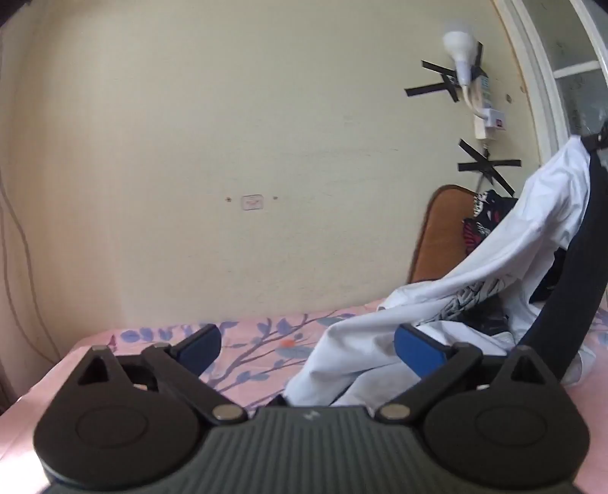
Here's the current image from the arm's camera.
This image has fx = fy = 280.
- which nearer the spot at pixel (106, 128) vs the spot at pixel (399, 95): the spot at pixel (106, 128)
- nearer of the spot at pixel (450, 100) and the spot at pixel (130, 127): the spot at pixel (130, 127)
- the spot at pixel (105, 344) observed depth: 42.1 cm
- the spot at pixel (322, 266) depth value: 50.9 cm
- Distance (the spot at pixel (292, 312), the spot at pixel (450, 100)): 56.1 cm
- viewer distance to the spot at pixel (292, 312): 51.4 cm
